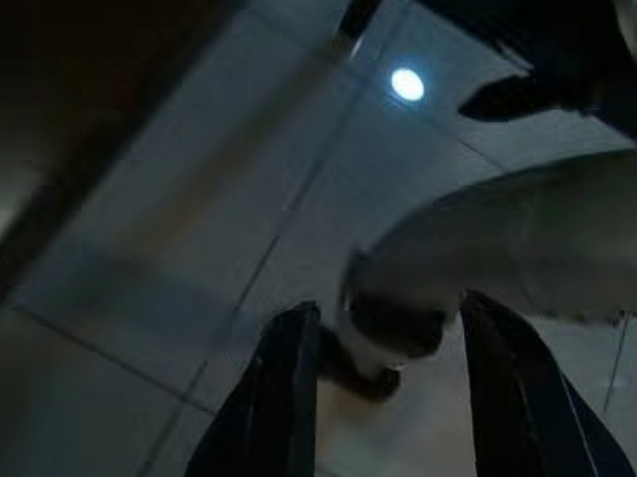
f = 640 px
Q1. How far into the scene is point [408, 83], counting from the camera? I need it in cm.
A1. About 104.1 centimeters.

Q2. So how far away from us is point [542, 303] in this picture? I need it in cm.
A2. About 38.1 centimeters.

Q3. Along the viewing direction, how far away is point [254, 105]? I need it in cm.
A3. About 95.9 centimeters.

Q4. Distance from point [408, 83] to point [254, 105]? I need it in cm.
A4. About 26.1 centimeters.

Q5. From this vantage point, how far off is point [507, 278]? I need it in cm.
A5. About 39.3 centimeters.

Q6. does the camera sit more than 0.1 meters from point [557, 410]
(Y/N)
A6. N.

